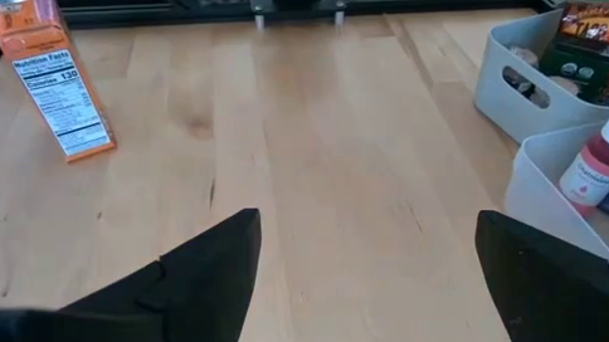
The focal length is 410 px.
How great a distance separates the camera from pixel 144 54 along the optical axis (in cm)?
49.1

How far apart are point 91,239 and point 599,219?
41.9 cm

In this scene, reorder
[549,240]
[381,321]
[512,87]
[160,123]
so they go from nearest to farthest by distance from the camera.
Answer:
[549,240] → [381,321] → [512,87] → [160,123]

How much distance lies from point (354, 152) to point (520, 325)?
1.012 ft

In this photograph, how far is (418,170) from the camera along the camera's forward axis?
1.228 feet

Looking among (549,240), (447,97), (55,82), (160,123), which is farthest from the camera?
(447,97)

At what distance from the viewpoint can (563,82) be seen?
1.207 feet

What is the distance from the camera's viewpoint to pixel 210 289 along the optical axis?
76mm

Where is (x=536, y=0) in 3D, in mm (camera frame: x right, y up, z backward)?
(350, 257, -580)

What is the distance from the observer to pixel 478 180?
366 millimetres

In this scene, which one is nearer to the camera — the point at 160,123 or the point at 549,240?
the point at 549,240

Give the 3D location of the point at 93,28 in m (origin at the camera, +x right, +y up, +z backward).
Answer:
(-0.264, 0.180, -0.526)

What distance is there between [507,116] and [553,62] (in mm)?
67

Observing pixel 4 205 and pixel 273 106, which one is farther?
pixel 273 106

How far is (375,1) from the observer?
1.821ft

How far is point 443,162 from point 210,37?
0.328m

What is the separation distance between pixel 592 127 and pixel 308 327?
273mm

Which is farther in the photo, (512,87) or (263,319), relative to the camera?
(512,87)

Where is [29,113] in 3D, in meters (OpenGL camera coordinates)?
(-0.271, 0.057, -0.420)

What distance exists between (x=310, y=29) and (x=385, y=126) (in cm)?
20.2

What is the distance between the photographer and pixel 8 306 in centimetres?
29.2

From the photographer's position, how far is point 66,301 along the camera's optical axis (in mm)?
293

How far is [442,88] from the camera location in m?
0.456
